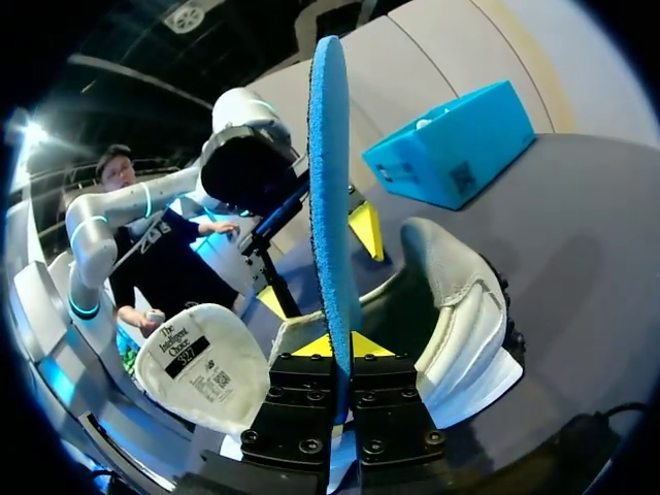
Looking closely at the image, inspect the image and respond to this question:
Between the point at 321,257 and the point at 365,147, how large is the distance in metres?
1.815

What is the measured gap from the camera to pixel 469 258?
93 millimetres

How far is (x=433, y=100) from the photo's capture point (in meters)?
1.403

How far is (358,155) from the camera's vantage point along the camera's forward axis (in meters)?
1.629

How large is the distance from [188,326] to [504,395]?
212 mm

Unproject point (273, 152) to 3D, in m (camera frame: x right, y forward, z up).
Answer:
(-0.057, 0.156, 0.082)

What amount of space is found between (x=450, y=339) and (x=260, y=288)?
159 millimetres

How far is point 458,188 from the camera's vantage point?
291mm

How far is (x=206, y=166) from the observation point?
0.132 metres

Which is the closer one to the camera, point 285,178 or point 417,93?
point 285,178

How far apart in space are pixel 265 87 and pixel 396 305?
185.0 centimetres

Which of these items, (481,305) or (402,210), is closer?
(481,305)

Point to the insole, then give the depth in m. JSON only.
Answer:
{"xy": [329, 185], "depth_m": 0.069}

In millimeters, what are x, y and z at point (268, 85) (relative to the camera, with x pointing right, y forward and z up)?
(-593, 1249, 1323)

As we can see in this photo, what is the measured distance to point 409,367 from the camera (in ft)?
0.240

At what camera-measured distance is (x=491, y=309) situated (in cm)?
8.7

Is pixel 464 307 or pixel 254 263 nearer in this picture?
pixel 464 307

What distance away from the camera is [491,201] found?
262mm
